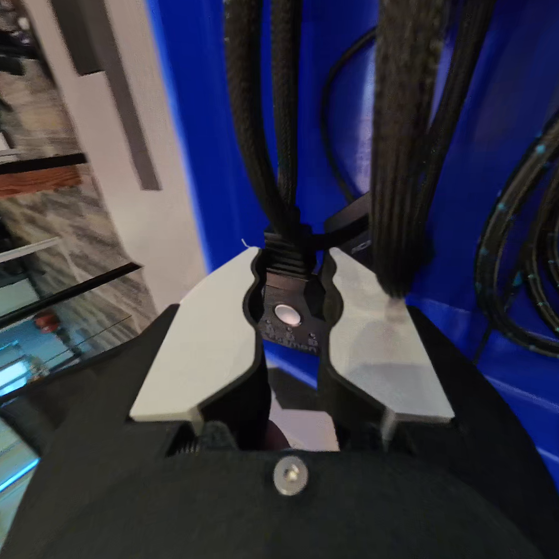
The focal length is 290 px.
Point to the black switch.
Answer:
(290, 318)

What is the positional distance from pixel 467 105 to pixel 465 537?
0.175m

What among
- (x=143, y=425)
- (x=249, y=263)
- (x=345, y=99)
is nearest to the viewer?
(x=143, y=425)

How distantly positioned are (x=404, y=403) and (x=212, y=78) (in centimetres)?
15.6

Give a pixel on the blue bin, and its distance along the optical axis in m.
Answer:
(507, 359), 0.155 m

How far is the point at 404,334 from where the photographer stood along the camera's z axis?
0.264ft

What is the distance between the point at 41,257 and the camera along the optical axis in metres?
4.538

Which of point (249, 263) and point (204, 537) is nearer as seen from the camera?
point (204, 537)

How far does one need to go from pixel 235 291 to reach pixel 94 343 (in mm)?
5409

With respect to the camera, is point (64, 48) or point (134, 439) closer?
point (134, 439)

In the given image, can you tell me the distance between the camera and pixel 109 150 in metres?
0.398

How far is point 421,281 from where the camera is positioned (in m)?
0.198

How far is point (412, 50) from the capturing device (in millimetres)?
40

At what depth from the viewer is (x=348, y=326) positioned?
8.4cm

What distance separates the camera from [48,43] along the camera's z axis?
0.369m

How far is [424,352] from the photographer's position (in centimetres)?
7.4

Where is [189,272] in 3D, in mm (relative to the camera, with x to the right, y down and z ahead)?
(-126, -10, 419)

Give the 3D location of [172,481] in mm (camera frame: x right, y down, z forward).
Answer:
(-18, 34, 50)

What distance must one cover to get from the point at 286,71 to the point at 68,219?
3558 millimetres
